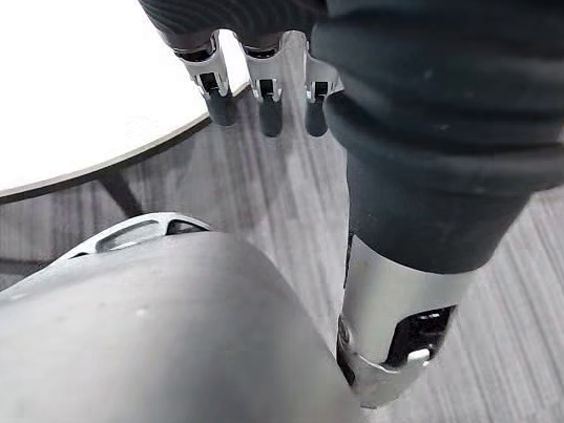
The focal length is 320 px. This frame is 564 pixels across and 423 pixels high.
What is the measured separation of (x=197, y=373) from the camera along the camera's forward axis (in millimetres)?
102

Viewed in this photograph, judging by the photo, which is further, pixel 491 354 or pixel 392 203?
pixel 491 354

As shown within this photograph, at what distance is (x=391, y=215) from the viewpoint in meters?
0.06

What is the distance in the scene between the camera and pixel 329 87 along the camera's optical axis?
6.65 inches

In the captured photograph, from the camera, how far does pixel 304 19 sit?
0.288 feet

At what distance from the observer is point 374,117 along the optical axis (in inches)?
2.23

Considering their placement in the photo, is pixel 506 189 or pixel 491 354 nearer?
pixel 506 189

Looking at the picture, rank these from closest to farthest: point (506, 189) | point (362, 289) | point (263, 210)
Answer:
point (506, 189), point (362, 289), point (263, 210)

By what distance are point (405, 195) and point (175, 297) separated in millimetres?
104

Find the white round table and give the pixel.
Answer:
(61,75)

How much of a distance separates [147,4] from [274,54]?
70 millimetres

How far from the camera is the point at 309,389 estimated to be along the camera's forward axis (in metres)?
0.11

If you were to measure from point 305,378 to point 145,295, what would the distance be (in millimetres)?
71

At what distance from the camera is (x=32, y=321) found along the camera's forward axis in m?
0.13

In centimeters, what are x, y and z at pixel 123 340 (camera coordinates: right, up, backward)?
(-5.3, -4.4, -11.1)

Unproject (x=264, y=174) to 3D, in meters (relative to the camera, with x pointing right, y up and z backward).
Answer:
(-0.033, 0.070, -0.603)

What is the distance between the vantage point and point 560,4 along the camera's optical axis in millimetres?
34

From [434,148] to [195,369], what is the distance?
0.312ft
